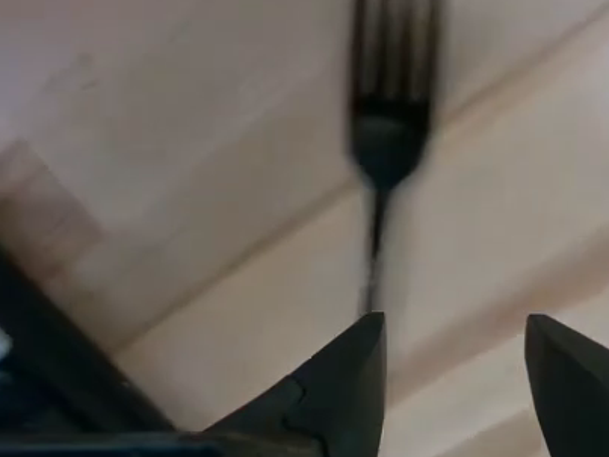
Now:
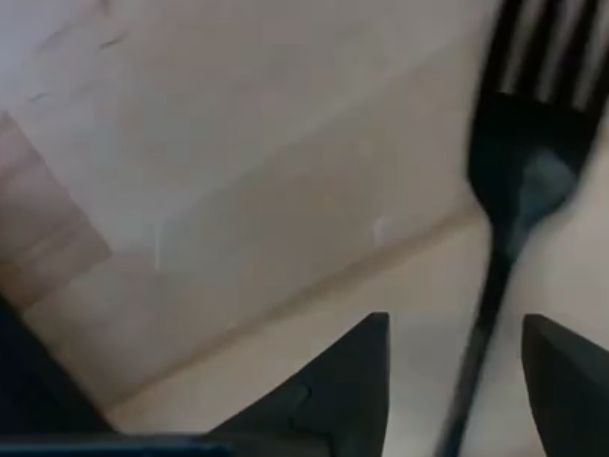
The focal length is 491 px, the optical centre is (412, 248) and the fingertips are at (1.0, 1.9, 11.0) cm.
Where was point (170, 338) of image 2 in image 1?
[155, 293]
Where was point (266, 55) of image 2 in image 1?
[198, 85]
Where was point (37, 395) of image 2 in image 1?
[61, 342]
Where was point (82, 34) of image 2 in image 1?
[66, 82]
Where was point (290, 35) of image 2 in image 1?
[212, 70]
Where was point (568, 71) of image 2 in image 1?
[406, 75]
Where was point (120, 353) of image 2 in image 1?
[119, 309]
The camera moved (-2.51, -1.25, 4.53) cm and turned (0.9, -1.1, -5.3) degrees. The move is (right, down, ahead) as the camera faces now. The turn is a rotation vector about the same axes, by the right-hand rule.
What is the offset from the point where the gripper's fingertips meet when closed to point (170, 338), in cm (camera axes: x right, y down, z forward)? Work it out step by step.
Same point in image 1: (155, 293)
Lens distortion: small
With the camera's turn undone = (155, 293) rotated by (-0.9, 1.1, 5.3) degrees = (163, 277)
Parallax in y = 277 - 338 = -61 px
Pixels from centre = 277 - 248 = 29 px
Depth = (focal length * move down - pixels from centre * move ahead) / parallax = (491 * (-1.25) - 29 * 4.53) / (-61) = (-613.75 - 131.37) / (-61) = -745.12 / (-61) = 12.2 cm
Right of the camera = (x - centre x) * depth / focal length = (170 - 412) * 12.2 / 491 = -6.0 cm
Down from the camera = (y - centre y) * depth / focal length = (338 - 248) * 12.2 / 491 = 2.2 cm
Offset = (right, down, depth) - fingertips = (-6.0, 2.2, 12.2) - (1.0, 1.9, 11.0) = (-7.0, 0.3, 1.2) cm
If I closed now, would that point be between the fingertips? no
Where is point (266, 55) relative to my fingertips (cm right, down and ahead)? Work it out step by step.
Same point in image 1: (198, 85)
Lens distortion: small
With the camera's turn undone = (198, 85) rotated by (-0.9, 1.1, 5.3) degrees = (226, 76)
Parallax in x = 226 - 266 = -40 px
Pixels from centre = 226 - 412 = -186 px
Depth = (focal length * move right - pixels from centre * move ahead) / parallax = (491 * (-2.51) - (-186) * 4.53) / (-40) = (-1232.41 - (-842.58)) / (-40) = -389.83 / (-40) = 9.7 cm
Right of the camera = (x - centre x) * depth / focal length = (266 - 412) * 9.7 / 491 = -2.9 cm
Down from the camera = (y - centre y) * depth / focal length = (55 - 248) * 9.7 / 491 = -3.8 cm
Offset = (right, down, depth) - fingertips = (-2.9, -3.8, 9.7) - (1.0, 1.9, 11.0) = (-3.9, -5.7, -1.3) cm
If I closed now, would that point be between the fingertips? no
